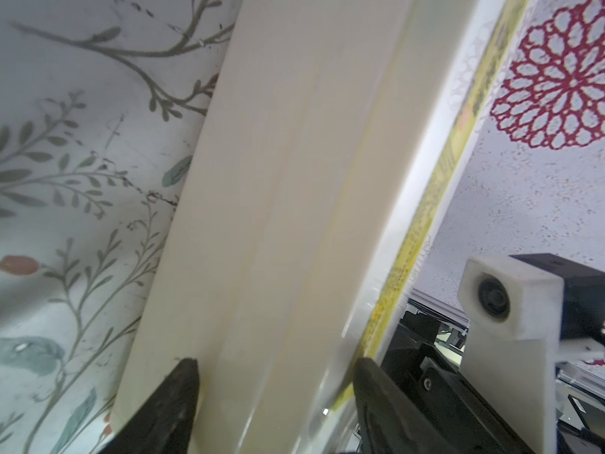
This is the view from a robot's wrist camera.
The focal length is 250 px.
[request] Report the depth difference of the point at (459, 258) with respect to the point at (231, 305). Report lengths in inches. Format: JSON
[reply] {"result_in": 20.1}
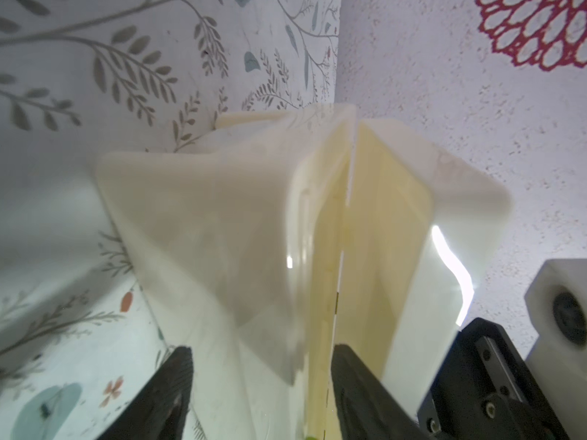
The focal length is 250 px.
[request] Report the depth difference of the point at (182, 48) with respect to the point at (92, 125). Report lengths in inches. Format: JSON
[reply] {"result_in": 1.3}
